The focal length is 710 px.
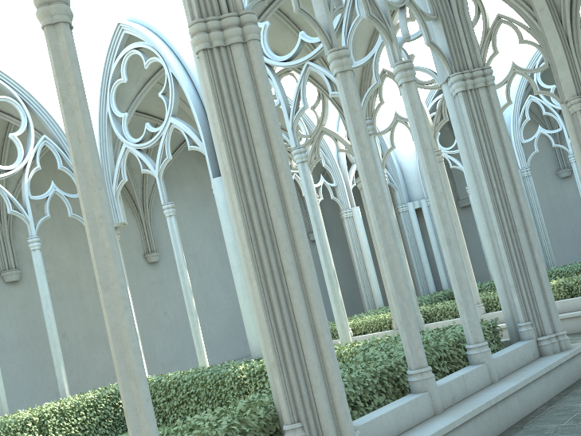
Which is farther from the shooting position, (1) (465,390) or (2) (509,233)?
(2) (509,233)

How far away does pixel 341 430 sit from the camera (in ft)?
17.7

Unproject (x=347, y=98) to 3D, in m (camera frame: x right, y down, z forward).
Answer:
(0.56, -1.19, 7.14)

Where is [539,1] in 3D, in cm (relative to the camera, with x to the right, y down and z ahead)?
(441, -384, 1299)

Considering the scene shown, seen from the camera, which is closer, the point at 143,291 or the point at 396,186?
the point at 143,291

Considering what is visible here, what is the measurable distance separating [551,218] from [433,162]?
777 inches

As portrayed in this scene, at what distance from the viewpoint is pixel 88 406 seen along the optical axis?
1231 centimetres

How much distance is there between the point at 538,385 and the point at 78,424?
7815 millimetres

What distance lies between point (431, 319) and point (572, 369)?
7.53 meters

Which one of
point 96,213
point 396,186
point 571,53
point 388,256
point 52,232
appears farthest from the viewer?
point 396,186

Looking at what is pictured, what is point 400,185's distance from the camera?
24.4 meters

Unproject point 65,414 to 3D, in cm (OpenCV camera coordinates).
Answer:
(-387, 338, 1186)

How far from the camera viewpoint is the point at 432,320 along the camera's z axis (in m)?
15.7

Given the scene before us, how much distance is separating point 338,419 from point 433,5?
19.9 ft

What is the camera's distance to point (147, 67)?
13.5 meters

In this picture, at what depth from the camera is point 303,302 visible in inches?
216

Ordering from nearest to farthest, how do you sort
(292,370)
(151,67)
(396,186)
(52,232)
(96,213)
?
(96,213) < (292,370) < (151,67) < (52,232) < (396,186)

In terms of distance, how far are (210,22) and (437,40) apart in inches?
182

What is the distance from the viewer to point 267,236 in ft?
18.1

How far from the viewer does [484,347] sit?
7.79 meters

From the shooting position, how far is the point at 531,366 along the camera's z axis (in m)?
8.31

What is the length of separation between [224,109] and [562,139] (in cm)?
2260

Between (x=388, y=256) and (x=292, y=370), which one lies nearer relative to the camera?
(x=292, y=370)
